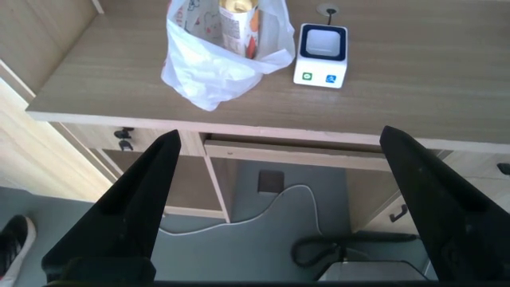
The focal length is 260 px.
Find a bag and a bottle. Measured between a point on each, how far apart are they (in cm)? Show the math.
Bag: pixel (208, 72), depth ~ 37.1 cm
Bottle: pixel (240, 13), depth ~ 42.5 cm
Difference across the image ~ 12.2 cm
Depth difference = 42.5 - 37.1 = 5.4 cm
Total distance = sqrt(difference across the image**2 + depth difference**2) = sqrt(12.2**2 + 5.4**2) = 13.3 cm
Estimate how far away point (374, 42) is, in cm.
57.3
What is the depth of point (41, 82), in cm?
52.4
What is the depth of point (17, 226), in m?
1.052
